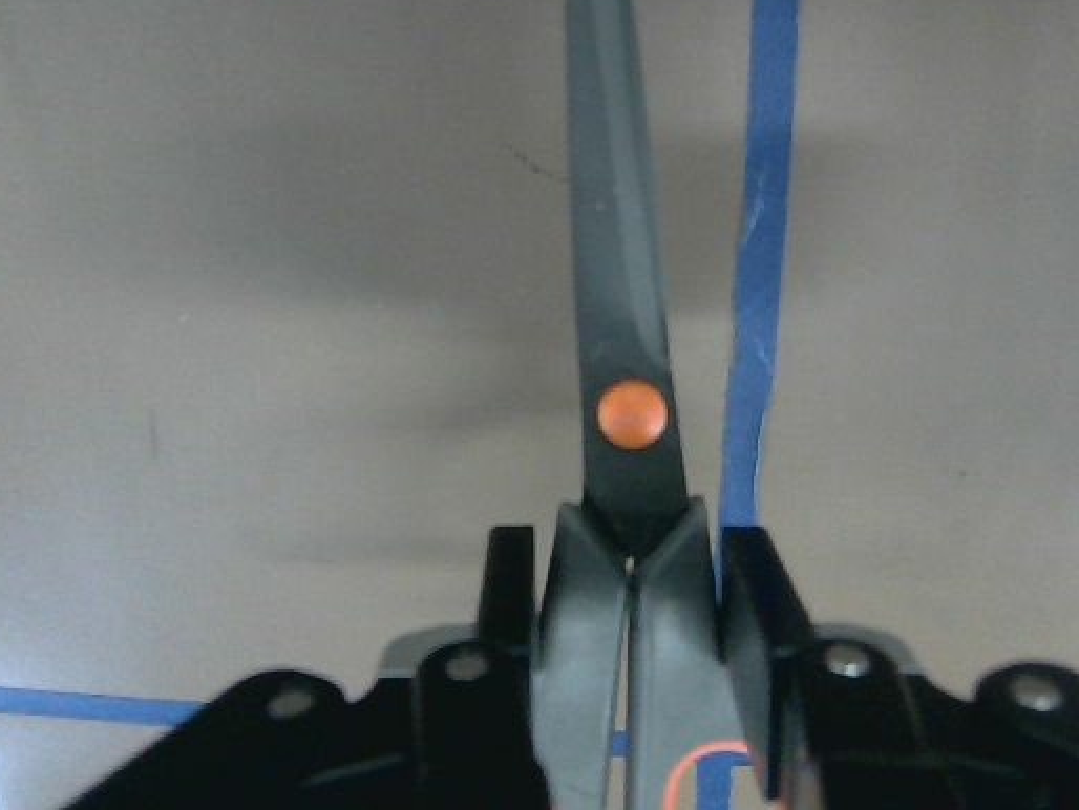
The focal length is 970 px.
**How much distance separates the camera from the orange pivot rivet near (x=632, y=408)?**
Depth: 0.144 m.

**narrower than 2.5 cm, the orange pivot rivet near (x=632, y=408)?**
Yes.

